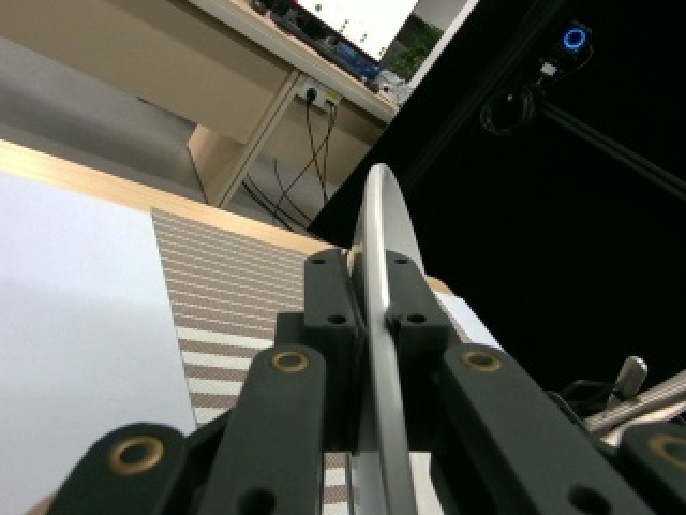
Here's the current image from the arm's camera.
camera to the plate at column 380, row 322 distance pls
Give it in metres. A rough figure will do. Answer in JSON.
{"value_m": 0.09}

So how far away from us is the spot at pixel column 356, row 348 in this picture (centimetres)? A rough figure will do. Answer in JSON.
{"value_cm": 8}

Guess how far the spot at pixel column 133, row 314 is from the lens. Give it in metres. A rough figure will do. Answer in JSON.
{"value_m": 0.31}

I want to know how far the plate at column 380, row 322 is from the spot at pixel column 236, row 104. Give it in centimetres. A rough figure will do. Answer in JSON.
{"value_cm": 174}

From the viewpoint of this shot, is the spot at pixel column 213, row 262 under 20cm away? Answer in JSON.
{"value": false}

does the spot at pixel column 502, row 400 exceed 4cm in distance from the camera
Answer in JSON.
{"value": true}

